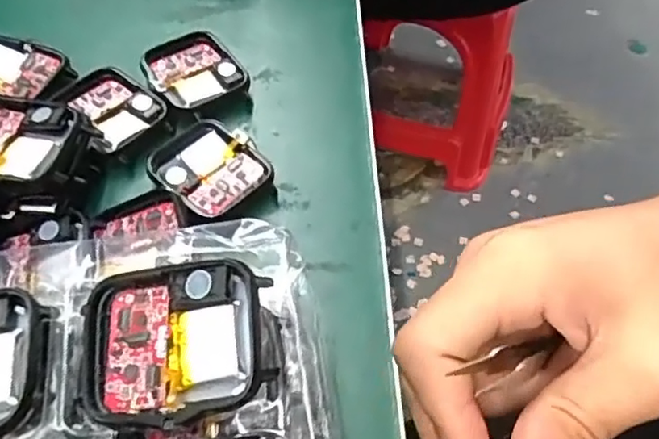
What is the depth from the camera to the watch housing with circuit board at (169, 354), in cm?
14.8
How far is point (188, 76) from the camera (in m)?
0.27
